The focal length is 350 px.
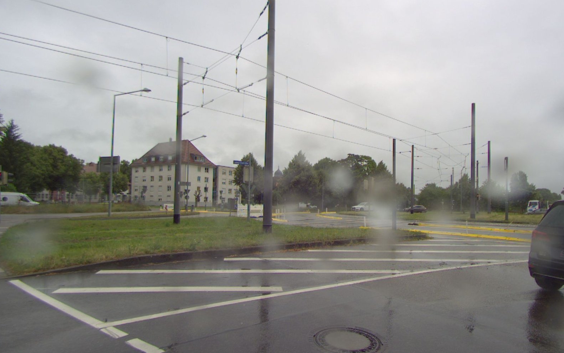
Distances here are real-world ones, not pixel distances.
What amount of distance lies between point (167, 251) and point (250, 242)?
213 cm

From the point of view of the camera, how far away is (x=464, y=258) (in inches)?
323

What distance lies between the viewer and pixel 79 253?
680 cm

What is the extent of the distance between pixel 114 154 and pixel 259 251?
24.5 meters

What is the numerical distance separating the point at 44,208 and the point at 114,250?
34.2 m

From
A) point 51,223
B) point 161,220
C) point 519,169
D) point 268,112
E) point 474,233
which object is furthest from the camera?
point 519,169

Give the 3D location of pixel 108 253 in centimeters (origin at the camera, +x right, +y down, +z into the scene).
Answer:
(-347, 147, 707)

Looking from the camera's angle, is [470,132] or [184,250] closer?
[184,250]

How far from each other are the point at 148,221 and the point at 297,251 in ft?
39.4

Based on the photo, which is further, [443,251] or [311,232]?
[311,232]

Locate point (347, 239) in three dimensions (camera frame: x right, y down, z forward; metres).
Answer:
(1.99, 1.83, 10.56)

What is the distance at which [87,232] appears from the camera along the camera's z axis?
13141 millimetres

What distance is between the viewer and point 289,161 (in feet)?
242

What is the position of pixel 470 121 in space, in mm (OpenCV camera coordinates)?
(14624, -4115, 26870)

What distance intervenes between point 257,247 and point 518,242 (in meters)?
5.51

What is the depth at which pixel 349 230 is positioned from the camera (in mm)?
11707

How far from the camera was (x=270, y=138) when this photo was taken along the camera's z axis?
41.8 feet

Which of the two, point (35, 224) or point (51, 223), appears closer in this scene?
point (35, 224)

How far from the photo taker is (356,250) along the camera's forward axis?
29.1 ft

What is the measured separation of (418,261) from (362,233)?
3.65 m

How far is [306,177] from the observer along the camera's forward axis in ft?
234

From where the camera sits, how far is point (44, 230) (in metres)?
13.9

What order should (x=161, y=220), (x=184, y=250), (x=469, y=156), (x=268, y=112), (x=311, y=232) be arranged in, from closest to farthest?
1. (x=184, y=250)
2. (x=311, y=232)
3. (x=268, y=112)
4. (x=161, y=220)
5. (x=469, y=156)
